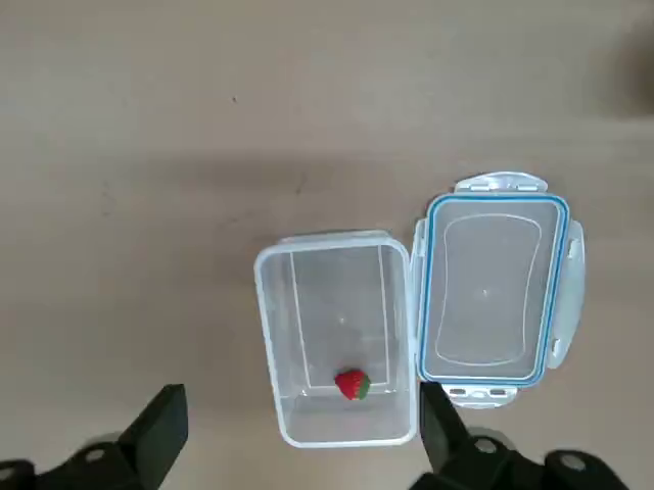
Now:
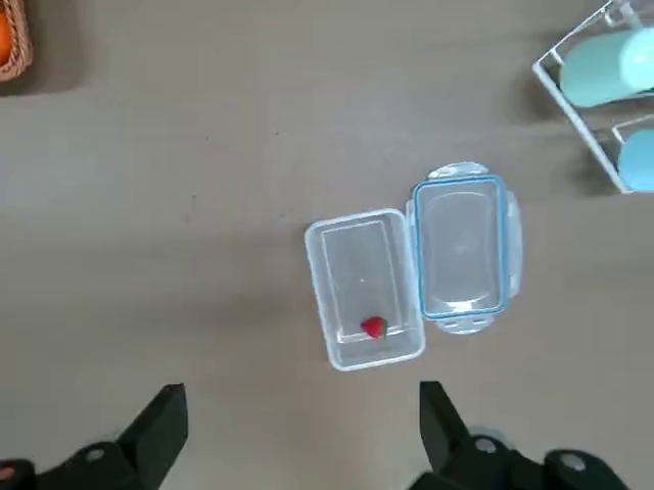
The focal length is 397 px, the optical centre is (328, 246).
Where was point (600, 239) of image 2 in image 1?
out of view
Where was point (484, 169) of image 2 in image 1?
[542, 186]
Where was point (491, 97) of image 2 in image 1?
[574, 69]
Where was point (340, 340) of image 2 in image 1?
[303, 392]
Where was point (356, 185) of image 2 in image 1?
[345, 187]
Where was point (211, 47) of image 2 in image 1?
out of view
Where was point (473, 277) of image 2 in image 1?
[500, 334]
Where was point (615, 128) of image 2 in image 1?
out of view
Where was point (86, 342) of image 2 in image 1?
out of view
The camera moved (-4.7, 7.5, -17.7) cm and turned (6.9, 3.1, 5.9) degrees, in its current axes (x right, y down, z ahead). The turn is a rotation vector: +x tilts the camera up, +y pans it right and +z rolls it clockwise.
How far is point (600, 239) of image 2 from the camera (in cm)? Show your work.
In image 1: out of view, so can't triangulate
Estimated depth ≈ 56.8 cm
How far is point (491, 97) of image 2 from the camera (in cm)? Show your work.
In image 1: (574, 69)
Lens distortion: small
Corrected for the turn = (574, 69) rotated by (-6.9, -3.1, -5.9) degrees = (519, 107)
Shift in x = 519 - 491 = 28 px
Pixels from centre = 519 - 328 = 191 px
Depth = (focal length × move right - pixels from centre × move ahead) / shift = (397 × (-4.7) - 191 × (-17.7)) / 28 = (-1865.9 - (-3380.7)) / 28 = 1514.8 / 28 = 54.1 cm
